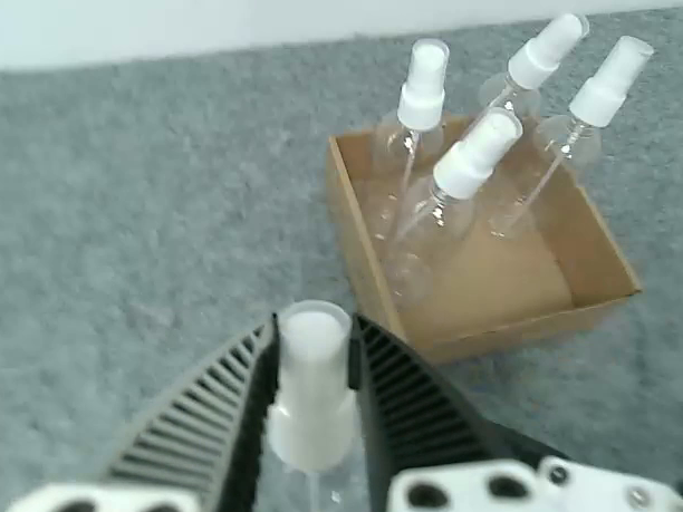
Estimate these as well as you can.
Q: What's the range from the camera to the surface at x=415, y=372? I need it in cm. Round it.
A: ~11 cm.
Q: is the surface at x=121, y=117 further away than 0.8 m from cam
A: No.
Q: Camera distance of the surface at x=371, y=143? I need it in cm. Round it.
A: ~38 cm.
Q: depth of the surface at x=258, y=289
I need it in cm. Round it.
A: ~34 cm.
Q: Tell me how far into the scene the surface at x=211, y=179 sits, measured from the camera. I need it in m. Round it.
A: ~0.37 m.
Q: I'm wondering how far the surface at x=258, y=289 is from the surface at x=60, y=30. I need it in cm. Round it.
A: ~28 cm.
